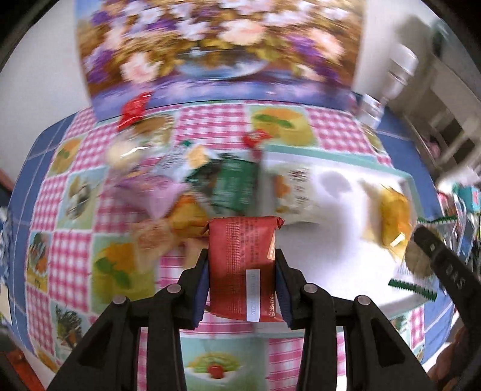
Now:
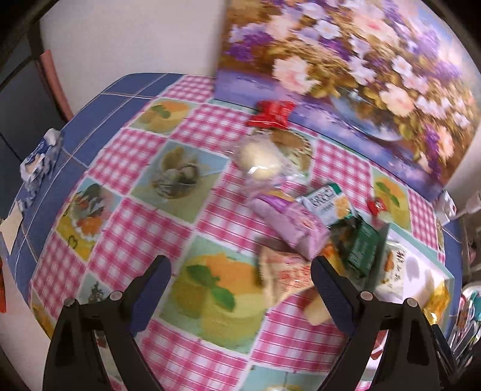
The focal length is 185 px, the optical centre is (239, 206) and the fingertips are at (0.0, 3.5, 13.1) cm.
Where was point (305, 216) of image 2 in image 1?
[147, 182]
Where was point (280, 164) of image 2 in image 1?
[135, 150]
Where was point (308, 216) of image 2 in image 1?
[150, 180]
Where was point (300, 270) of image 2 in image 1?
[150, 230]
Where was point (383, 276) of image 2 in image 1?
[276, 205]
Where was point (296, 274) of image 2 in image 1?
[147, 235]
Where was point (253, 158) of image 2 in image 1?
[109, 158]
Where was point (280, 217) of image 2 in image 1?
[131, 193]
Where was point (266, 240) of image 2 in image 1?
[137, 217]
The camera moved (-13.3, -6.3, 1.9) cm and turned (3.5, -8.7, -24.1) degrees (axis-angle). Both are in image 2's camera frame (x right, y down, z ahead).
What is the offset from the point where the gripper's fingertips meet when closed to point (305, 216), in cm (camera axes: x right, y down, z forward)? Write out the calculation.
In image 1: (147, 182)
Lens distortion: too large to triangulate
Estimated depth ≈ 19.3 cm
Right of the camera ≈ 7.2 cm
Down from the camera ≈ 1.1 cm
From the fingertips = (right, down, depth) − fingertips = (7.2, 1.1, 19.3) − (0.0, 3.5, 13.1) = (7.2, -2.4, 6.2) cm
Would the fingertips close on that exact spot? no
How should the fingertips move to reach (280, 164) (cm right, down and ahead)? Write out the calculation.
In image 1: (135, 150)
Lens distortion: too large to triangulate
Estimated depth ≈ 23.1 cm
Right of the camera ≈ 5.2 cm
Down from the camera ≈ -5.4 cm
From the fingertips = (right, down, depth) − fingertips = (5.2, -5.4, 23.1) − (0.0, 3.5, 13.1) = (5.2, -8.9, 10.0) cm
Would the fingertips close on that exact spot? no
